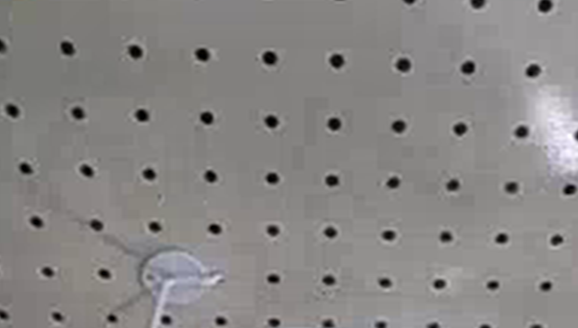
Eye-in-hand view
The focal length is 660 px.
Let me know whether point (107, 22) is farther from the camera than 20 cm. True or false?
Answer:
True
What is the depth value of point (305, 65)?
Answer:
29.4 cm
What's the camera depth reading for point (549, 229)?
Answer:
32.0 cm
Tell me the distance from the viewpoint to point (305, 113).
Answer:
30.4 cm
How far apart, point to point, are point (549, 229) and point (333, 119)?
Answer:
12.3 cm
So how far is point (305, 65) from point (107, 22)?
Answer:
8.4 cm
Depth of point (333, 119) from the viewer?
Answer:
30.8 cm
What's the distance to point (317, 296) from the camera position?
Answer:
34.6 cm
